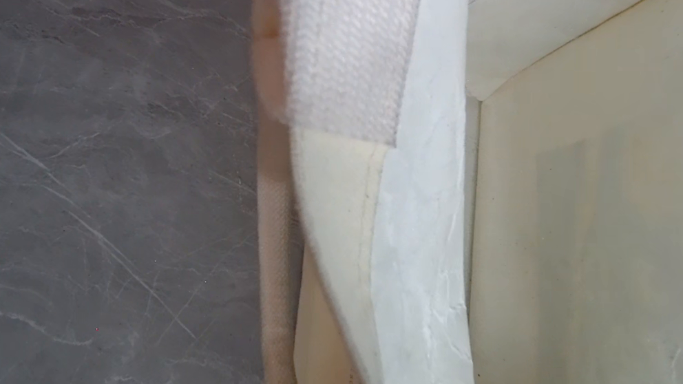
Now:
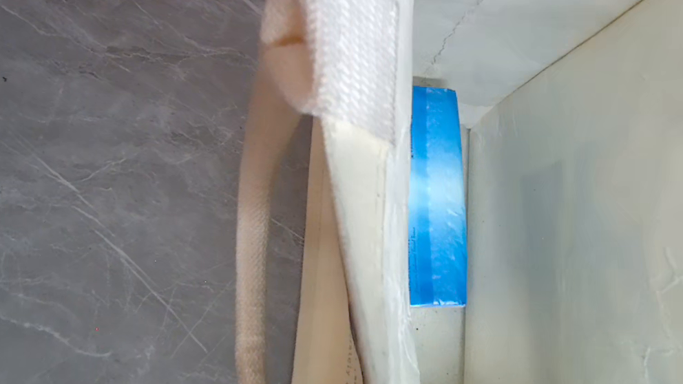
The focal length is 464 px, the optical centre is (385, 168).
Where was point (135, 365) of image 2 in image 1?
[119, 353]
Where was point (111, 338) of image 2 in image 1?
[92, 326]
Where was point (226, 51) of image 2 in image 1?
[205, 13]
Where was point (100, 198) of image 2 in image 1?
[72, 176]
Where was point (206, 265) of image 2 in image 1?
[191, 247]
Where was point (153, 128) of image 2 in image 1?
[128, 99]
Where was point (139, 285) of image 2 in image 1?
[119, 269]
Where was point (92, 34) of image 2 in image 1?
out of view
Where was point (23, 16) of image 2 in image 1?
out of view
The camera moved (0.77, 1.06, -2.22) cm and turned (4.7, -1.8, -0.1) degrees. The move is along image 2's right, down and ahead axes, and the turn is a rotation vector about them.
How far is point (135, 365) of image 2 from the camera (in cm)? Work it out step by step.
Same point in image 1: (119, 353)
Lens distortion: small, but non-square pixels can throw off triangulation
Depth ≈ 32.8 cm
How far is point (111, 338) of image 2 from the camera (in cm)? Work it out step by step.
Same point in image 1: (92, 326)
Lens distortion: small, but non-square pixels can throw off triangulation
Depth ≈ 32.9 cm
